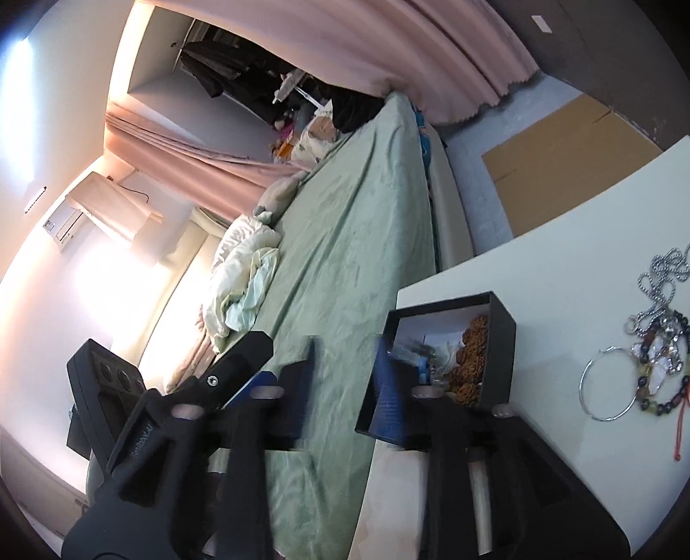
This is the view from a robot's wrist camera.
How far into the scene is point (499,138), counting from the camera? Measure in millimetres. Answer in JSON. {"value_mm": 992}
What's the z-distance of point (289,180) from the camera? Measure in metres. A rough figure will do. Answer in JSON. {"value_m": 1.65}
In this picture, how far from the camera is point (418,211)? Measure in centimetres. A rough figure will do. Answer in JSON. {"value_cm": 54}
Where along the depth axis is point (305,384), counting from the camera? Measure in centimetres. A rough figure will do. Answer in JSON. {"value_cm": 10}
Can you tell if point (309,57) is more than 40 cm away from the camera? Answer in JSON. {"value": true}
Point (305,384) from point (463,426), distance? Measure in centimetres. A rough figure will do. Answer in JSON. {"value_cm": 6}
